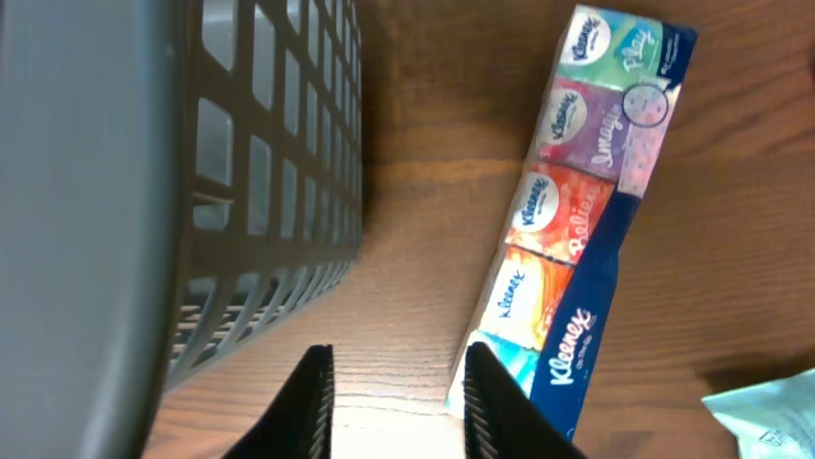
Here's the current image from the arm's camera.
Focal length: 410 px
Q1. To get my fingers lined up with the teal packet seen at (765, 412), which way and how far do I move sideways?
A: right 21.0 cm B: left 21.0 cm
A1. A

Q2. To get my fingers lined up with the Kleenex tissue pack seen at (620, 65), which way and how far do I move sideways?
A: right 13.0 cm B: left 13.0 cm
A2. A

Q3. At what distance from the camera does the teal packet seen at (765, 412) appear?
A: 15.7 cm B: 36.3 cm C: 23.9 cm
A3. C

Q4. Camera frame question: should the TCP go up or down to point at the teal packet seen at (765, 412)?
A: down B: up
A4. A

